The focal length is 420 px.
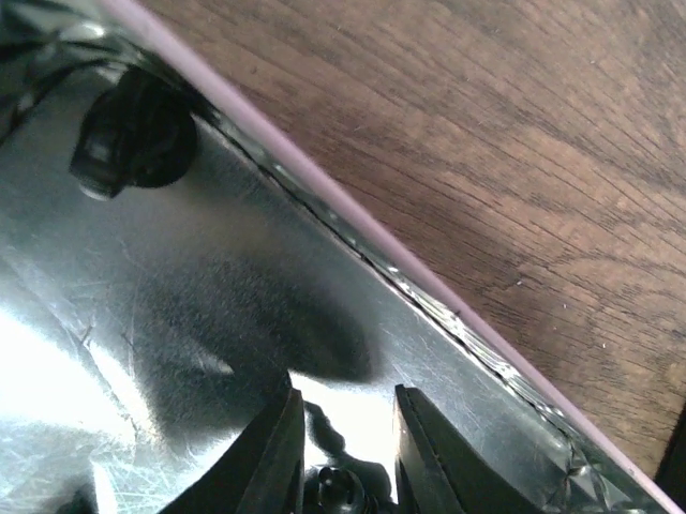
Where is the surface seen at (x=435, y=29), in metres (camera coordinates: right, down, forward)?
(0.020, -0.052, 0.094)

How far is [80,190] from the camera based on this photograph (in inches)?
3.02

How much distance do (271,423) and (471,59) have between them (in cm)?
9.0

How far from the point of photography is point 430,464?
0.200 ft

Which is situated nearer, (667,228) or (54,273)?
(54,273)

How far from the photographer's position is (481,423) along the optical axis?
0.12 meters

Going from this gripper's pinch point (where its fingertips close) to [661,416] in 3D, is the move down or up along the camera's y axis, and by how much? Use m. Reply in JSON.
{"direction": "down", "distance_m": 0.021}

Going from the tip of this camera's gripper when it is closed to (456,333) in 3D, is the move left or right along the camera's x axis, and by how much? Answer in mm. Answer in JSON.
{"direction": "right", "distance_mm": 27}

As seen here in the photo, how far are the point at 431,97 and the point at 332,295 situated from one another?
0.167 ft

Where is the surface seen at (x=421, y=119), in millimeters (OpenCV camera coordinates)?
(17, -33, 97)

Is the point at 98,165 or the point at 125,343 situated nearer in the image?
the point at 98,165

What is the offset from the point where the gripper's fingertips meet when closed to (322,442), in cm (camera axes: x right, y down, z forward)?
(-0.7, 1.1, 1.0)

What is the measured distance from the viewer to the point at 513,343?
0.12 m

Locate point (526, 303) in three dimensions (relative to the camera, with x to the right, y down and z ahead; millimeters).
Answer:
(51, 12, 119)

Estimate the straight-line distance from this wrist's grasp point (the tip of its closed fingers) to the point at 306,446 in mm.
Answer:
17

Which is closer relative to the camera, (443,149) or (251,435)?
(251,435)

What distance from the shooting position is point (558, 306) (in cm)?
12.3

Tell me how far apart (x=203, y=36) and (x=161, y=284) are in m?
0.05

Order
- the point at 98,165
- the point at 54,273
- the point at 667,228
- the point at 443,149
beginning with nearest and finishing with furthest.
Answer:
the point at 98,165
the point at 54,273
the point at 443,149
the point at 667,228

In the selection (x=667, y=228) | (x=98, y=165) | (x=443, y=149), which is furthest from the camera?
(x=667, y=228)

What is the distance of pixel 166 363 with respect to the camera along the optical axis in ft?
0.29

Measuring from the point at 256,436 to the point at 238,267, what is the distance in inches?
1.39

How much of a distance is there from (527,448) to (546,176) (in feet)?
0.27

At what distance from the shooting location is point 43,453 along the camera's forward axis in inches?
3.37

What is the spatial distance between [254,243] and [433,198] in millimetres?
44

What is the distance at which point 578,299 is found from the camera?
0.409 ft

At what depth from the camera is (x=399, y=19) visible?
0.09 m
